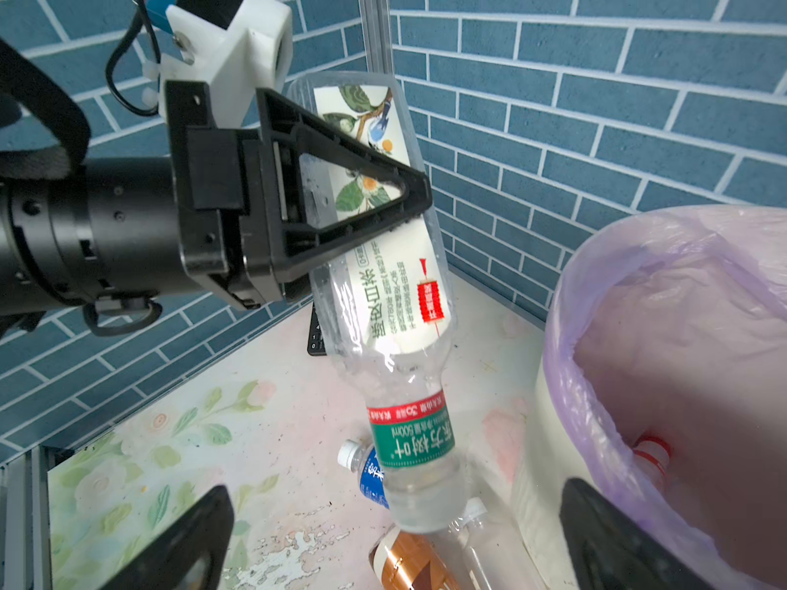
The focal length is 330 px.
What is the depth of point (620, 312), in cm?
30.9
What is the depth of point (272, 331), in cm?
61.9
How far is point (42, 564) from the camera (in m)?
0.409
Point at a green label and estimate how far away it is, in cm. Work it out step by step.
Position in the image: (412, 431)
Edges: (374, 441), (450, 423)
Size in pixels = sqrt((450 - 374)^2 + (441 - 423)^2) = 78 px
Actual size ≈ 3.7 cm
Distance = focal length * actual size / size in pixels = 330 * 3.7 / 78 = 15.7 cm
